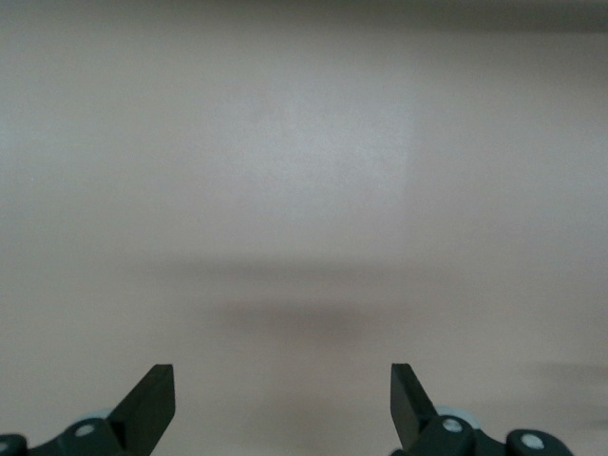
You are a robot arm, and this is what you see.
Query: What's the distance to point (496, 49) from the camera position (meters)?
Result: 0.54m, roughly.
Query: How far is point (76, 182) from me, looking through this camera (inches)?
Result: It's about 22in away.
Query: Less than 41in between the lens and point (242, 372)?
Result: yep
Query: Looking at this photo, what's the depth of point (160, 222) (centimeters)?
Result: Somewhere near 57cm.
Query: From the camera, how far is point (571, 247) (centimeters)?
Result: Estimated at 57cm.
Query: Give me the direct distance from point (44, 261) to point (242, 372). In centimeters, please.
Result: Just about 36cm.
